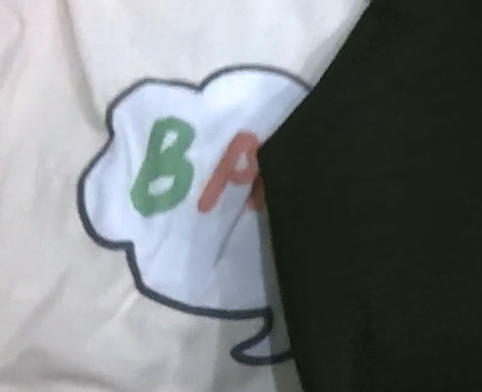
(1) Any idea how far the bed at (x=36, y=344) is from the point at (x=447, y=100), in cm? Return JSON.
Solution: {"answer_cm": 21.5}
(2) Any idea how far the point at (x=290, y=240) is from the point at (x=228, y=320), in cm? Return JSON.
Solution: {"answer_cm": 3.8}
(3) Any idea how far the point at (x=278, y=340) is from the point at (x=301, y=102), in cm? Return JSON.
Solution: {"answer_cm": 10.3}
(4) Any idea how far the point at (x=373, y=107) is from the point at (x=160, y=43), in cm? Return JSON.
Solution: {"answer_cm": 10.5}
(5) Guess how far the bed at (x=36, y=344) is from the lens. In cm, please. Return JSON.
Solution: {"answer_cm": 16.0}
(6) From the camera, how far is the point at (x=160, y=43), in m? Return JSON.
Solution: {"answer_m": 0.211}
